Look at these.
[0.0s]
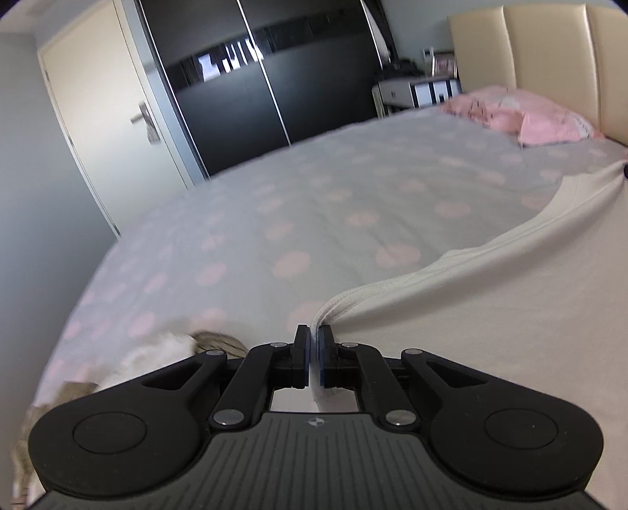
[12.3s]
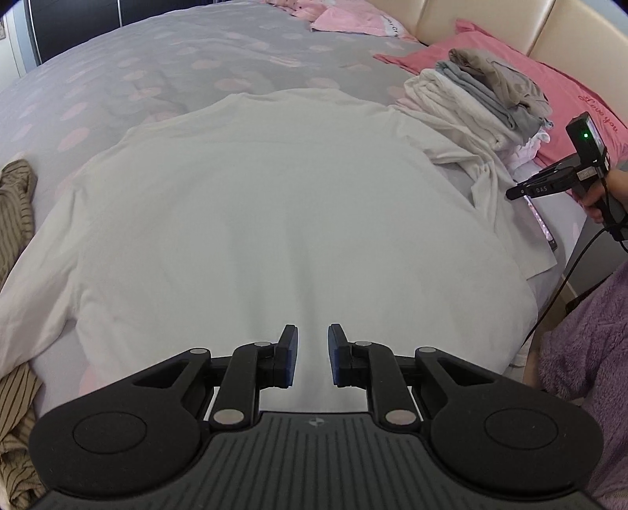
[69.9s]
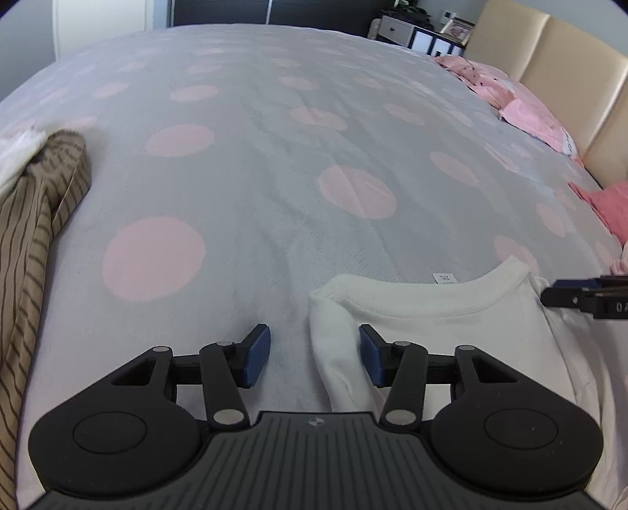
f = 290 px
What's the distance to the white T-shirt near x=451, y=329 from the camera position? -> about 17.9 cm
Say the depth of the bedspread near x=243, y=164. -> about 24.7 cm
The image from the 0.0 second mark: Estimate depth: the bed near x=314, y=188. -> about 78.6 cm
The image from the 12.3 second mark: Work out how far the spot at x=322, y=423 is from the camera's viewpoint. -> about 6.0 cm
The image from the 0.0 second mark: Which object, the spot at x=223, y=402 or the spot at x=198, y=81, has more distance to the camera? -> the spot at x=198, y=81
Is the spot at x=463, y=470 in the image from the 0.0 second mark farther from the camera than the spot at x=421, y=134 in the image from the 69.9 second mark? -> no
